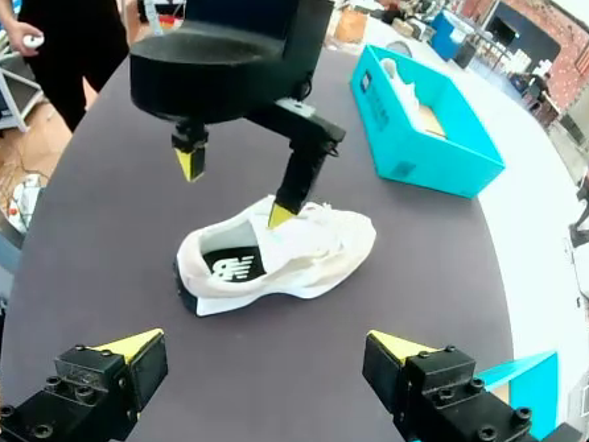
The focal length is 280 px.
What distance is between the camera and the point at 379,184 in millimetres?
541

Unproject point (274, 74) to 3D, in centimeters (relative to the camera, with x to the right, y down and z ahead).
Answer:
(-0.8, -6.9, 11.7)

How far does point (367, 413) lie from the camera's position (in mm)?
321

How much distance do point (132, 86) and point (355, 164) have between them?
1.624ft

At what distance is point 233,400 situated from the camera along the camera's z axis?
29.3 centimetres

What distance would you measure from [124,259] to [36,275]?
0.165m

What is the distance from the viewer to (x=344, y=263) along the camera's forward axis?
1.183 ft

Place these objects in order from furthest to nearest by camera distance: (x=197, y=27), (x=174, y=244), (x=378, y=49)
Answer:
(x=378, y=49), (x=174, y=244), (x=197, y=27)

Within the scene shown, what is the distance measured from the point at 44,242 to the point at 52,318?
131 mm

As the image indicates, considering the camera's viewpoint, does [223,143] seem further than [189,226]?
Yes

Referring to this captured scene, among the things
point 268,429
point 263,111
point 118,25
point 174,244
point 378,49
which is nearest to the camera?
point 263,111

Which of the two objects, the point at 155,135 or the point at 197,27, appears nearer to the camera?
the point at 197,27

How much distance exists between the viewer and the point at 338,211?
39.9 cm

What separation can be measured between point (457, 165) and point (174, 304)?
57.9cm

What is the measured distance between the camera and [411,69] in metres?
0.669

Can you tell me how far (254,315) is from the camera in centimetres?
35.7

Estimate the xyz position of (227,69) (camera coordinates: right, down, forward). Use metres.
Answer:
(-0.024, -0.059, 0.094)

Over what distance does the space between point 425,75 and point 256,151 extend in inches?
23.03

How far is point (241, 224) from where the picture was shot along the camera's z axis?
13.18 inches

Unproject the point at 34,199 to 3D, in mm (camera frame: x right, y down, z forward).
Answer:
(-977, -98, 711)

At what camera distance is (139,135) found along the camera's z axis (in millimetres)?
460

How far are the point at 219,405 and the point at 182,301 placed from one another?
0.149 m

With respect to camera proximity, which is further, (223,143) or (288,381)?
(223,143)
